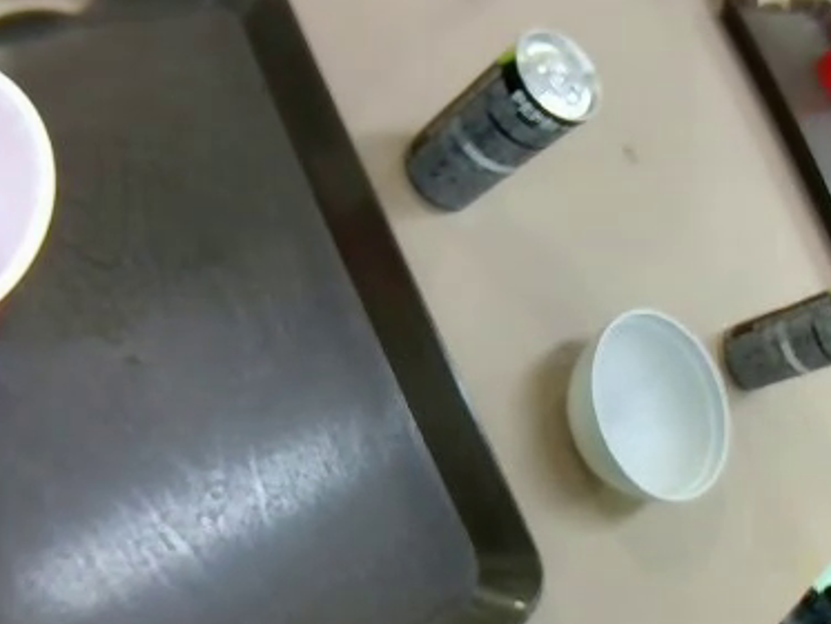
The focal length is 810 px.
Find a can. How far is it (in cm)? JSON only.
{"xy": [538, 92], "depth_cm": 35.8}
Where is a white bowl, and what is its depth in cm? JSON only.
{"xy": [651, 417], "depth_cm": 50.3}
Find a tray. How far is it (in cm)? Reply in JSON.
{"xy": [206, 495], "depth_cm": 32.8}
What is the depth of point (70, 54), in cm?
33.0
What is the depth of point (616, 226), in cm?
54.3
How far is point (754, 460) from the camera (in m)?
0.57
